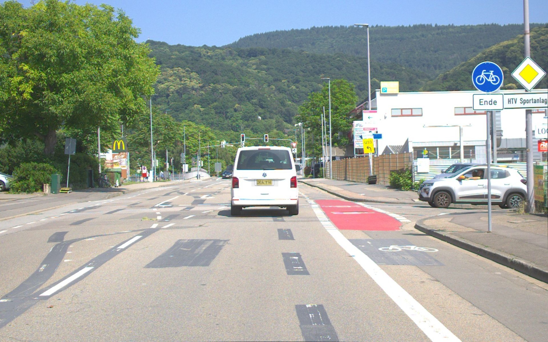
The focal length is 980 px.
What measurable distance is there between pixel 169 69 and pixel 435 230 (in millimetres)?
43495

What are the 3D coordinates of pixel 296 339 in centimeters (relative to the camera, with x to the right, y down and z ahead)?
(21, 149, 851)

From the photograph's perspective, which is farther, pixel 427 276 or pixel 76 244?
pixel 76 244

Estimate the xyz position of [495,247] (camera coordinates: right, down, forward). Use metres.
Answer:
(3.73, 1.33, 16.30)

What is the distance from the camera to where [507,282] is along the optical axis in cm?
1277

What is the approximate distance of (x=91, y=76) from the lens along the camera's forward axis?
5341cm

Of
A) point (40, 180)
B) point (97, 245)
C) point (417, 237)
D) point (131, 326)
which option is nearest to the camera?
point (131, 326)

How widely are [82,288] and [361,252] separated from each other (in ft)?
20.0

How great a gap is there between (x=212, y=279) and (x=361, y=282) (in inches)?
77.0

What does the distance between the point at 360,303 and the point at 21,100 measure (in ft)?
163

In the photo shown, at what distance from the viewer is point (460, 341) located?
8.44m

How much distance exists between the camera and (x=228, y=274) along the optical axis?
1354cm

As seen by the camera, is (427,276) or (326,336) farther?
(427,276)

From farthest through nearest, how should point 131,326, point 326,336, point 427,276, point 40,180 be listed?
point 40,180 → point 427,276 → point 131,326 → point 326,336

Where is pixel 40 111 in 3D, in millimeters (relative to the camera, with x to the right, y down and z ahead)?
(-14104, -3428, 59474)

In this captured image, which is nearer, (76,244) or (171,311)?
(171,311)

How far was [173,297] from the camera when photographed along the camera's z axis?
1113cm

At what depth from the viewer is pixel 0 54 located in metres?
55.0

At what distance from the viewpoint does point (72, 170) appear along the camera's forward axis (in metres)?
55.7

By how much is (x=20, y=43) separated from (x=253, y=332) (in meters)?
49.8

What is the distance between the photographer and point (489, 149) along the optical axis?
76.0 m

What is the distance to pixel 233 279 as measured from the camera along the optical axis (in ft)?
42.2

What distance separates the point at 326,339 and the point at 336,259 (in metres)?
7.13
